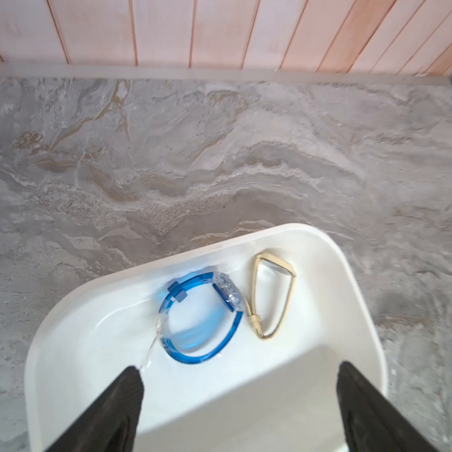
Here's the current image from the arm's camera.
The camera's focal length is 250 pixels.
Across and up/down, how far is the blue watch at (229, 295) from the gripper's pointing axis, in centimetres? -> left 0.8 cm, down 5.2 cm
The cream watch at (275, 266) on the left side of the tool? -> no
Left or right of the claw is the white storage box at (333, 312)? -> right
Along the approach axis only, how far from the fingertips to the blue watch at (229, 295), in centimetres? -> ~10.3 cm
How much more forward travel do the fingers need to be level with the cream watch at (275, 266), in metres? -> ~0.135 m
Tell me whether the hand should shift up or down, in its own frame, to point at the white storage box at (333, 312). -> down
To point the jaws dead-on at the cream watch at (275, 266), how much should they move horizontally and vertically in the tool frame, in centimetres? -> right 3.4 cm, down 4.6 cm
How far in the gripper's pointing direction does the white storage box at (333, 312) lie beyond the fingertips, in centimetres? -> ~11.3 cm
